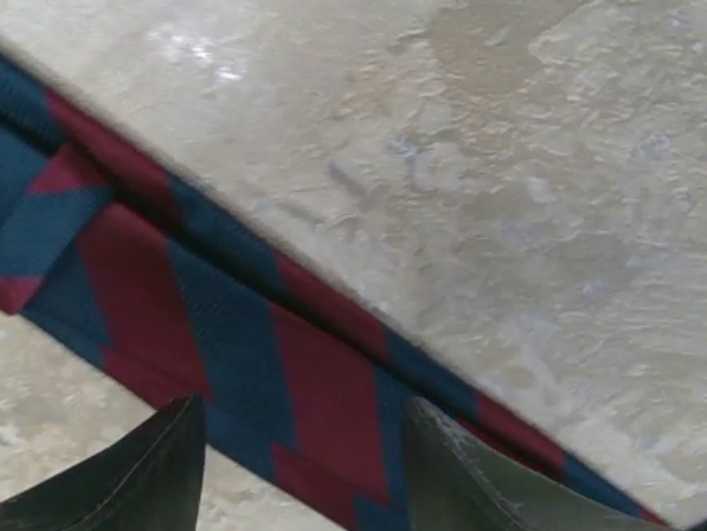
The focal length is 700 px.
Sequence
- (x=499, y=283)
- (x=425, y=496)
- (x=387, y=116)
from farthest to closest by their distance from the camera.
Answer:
(x=499, y=283) > (x=387, y=116) > (x=425, y=496)

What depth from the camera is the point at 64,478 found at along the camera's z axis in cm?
9.1

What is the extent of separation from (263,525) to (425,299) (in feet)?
0.324

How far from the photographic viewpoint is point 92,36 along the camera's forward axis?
13.7 centimetres

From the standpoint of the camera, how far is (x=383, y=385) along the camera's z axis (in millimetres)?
178

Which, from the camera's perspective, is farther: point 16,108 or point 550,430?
point 550,430

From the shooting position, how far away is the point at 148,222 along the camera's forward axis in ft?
0.519

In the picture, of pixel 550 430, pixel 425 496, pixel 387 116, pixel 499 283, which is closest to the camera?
pixel 425 496

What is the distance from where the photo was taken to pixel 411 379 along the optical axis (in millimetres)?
177

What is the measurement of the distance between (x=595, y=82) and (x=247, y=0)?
6.9 centimetres

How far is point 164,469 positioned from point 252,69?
7.9 centimetres

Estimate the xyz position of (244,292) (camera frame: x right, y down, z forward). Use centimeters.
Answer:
(-2.6, 0.6, 16.6)

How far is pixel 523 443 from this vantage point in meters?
0.185

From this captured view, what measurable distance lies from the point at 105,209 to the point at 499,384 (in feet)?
0.342

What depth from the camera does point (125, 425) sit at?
19.8cm

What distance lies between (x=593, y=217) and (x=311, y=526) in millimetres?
127

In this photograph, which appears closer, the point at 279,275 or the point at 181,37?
the point at 181,37

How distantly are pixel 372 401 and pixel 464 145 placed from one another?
0.072 m

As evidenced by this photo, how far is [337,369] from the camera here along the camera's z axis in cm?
17.6

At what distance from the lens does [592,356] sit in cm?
17.1

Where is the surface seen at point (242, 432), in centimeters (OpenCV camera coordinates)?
(-3.0, 4.5, 19.0)

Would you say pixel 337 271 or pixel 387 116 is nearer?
pixel 387 116

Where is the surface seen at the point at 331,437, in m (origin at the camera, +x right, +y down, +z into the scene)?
(-0.006, 0.045, 0.188)
